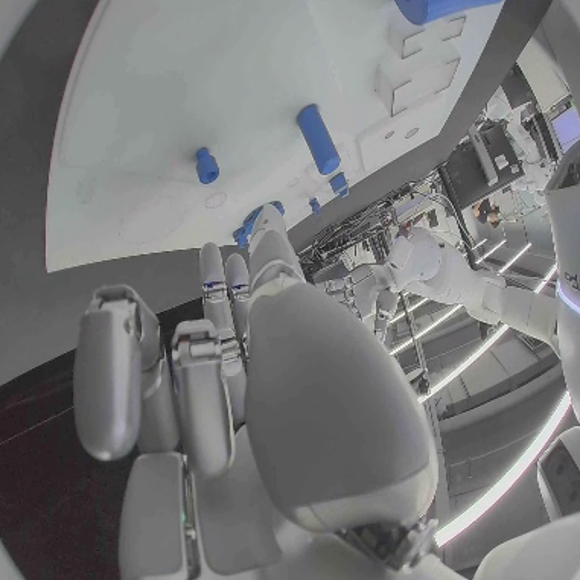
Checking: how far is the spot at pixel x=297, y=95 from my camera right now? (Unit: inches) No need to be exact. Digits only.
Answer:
4
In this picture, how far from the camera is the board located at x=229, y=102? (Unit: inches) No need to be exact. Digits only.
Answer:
4
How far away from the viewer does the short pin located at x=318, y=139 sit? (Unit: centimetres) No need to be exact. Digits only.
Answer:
12
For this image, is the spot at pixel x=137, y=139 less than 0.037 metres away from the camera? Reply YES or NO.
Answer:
NO
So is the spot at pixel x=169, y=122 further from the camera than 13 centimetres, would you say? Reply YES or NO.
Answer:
NO
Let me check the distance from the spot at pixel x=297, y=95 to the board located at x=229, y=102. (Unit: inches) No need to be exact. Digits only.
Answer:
2
